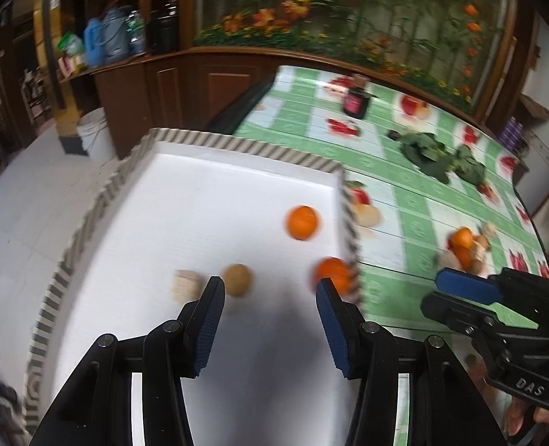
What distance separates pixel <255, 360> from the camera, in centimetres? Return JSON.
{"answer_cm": 14.0}
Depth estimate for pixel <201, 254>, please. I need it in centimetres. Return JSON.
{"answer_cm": 18.3}
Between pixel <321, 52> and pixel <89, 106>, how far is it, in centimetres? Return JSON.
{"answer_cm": 168.0}
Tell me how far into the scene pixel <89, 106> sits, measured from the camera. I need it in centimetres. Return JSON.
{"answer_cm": 117.8}
